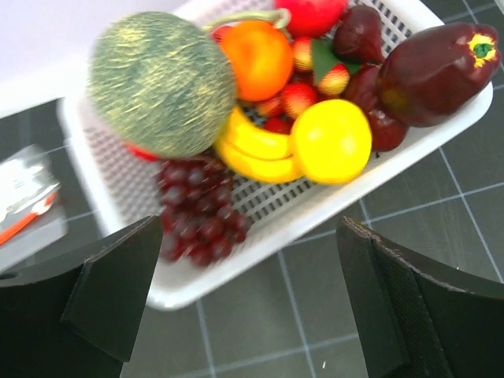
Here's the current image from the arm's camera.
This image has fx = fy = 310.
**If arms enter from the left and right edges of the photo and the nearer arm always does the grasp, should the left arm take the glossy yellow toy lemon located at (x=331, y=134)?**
No.

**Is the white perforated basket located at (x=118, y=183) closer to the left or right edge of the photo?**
Left.

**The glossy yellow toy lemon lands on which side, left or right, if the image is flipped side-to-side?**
Left.

